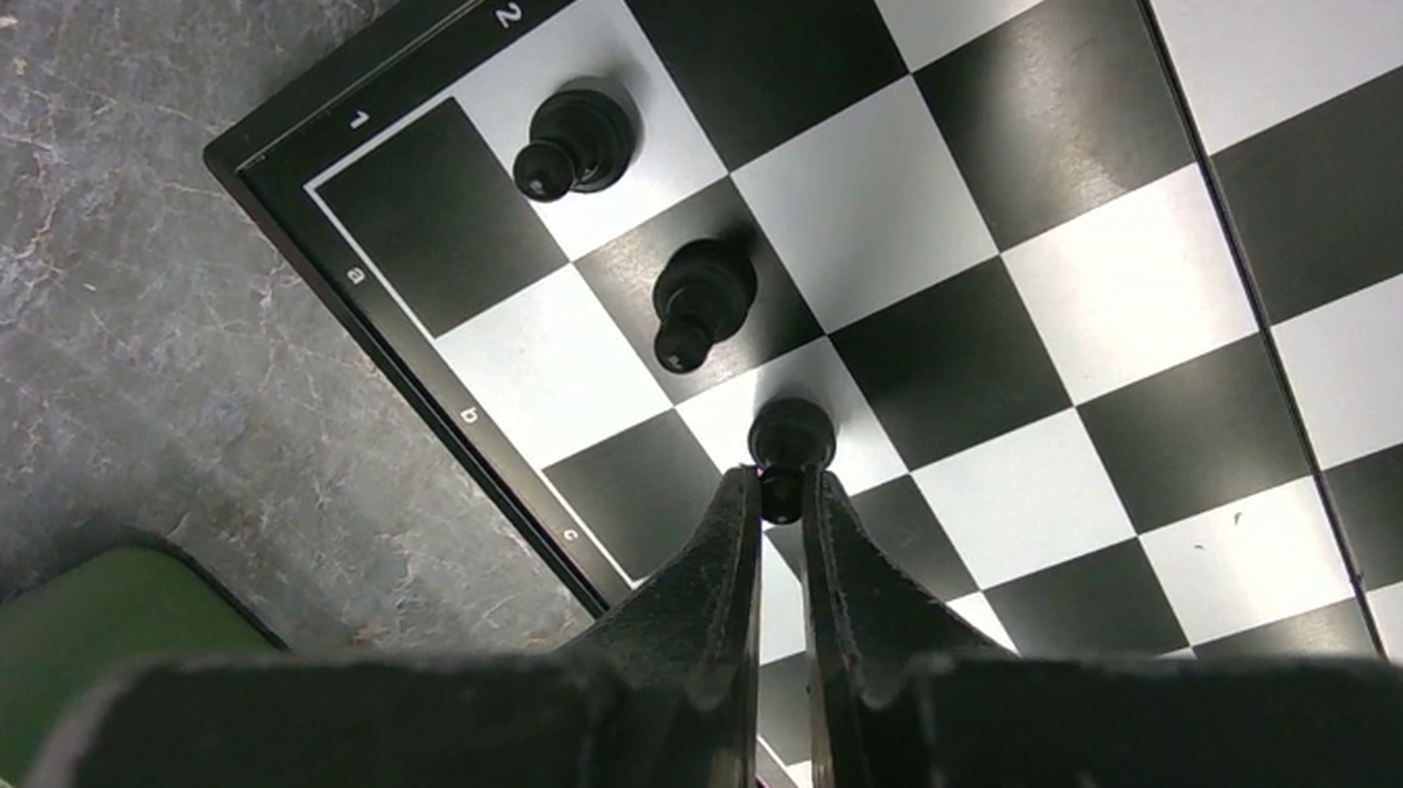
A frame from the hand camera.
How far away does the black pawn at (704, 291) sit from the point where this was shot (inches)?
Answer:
About 5.6 in from the camera.
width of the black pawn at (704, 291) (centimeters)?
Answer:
I'd say 1.5 cm.
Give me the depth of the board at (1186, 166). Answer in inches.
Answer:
It's roughly 5.2 in from the lens.
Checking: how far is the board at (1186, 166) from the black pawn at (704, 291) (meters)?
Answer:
Around 0.075 m.
